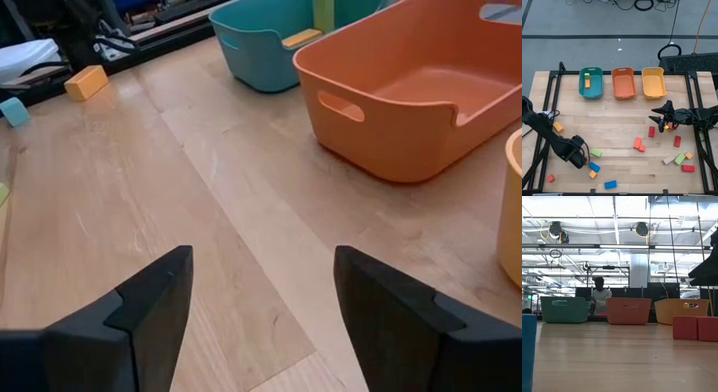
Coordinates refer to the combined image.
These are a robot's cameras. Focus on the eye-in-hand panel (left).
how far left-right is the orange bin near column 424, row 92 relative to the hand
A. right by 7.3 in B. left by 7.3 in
A. right by 7.3 in
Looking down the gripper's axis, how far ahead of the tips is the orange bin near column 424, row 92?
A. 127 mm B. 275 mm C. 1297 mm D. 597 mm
B. 275 mm
